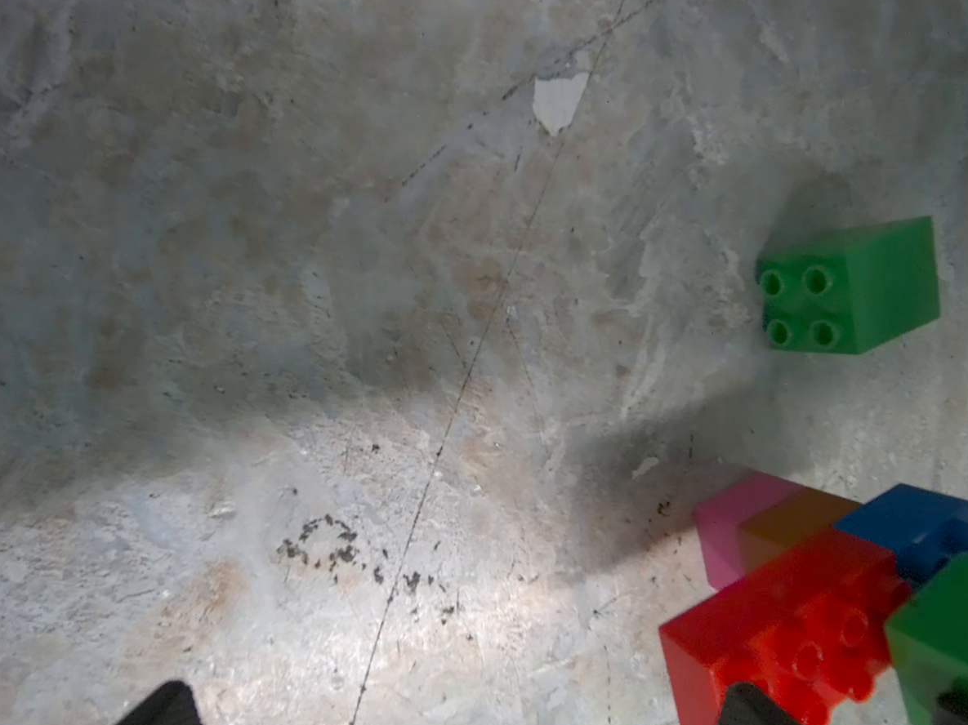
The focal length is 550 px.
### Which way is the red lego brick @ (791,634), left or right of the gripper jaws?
right

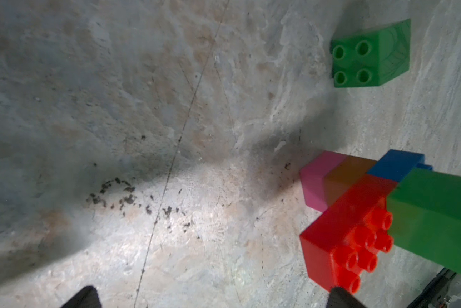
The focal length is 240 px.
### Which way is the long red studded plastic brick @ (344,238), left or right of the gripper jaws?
right

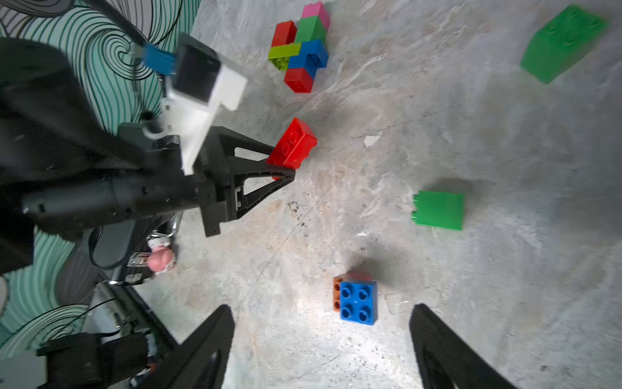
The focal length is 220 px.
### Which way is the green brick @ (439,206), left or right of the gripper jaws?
right

